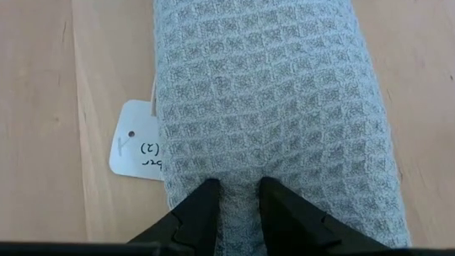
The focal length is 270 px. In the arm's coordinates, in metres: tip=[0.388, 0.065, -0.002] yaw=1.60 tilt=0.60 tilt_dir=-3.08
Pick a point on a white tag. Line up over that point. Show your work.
White tag: at (137, 142)
Spot straight below the gripper: (239, 190)
Error right in the picture ≈ -0.043 m
Error up in the picture ≈ 0.020 m
Picture right, in the arm's axes = (cos(yaw), sin(yaw)) = (cos(1.60), sin(1.60)) = (-0.029, 1.000)
Picture up, in the arm's axes = (-sin(yaw), cos(yaw)) = (-1.000, -0.029)
Move = error right · picture right + error up · picture up = -0.043 · (-0.029, 1.000) + 0.020 · (-1.000, -0.029) = (-0.019, -0.044) m
Goal = tip + move = (0.388, 0.065) + (-0.019, -0.044) = (0.369, 0.021) m
Distance to move = √((-0.019)² + (-0.044)²) = 0.048 m
Lined up already (within 0.02 m)? 0.048 ≥ 0.02, so no
